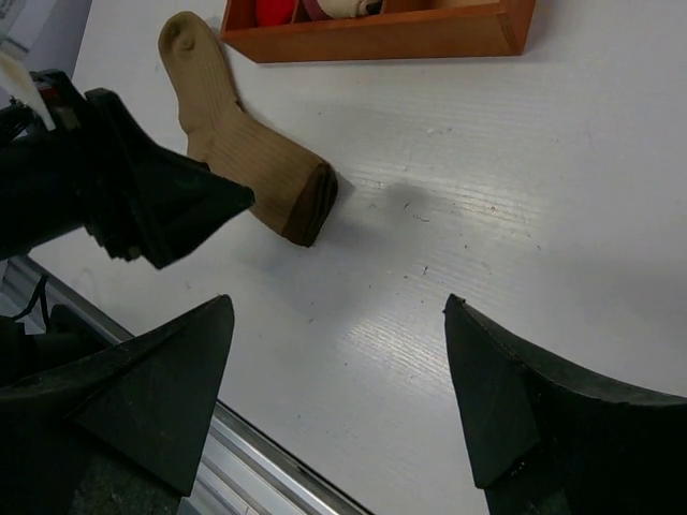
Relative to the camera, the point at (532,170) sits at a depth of 27.3 centimeters.
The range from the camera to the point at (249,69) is 42.8 centimeters.
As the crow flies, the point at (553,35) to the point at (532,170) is 9.0 centimeters.
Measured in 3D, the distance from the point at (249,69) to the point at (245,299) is 23.4 centimeters.
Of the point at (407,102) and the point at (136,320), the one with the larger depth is the point at (136,320).
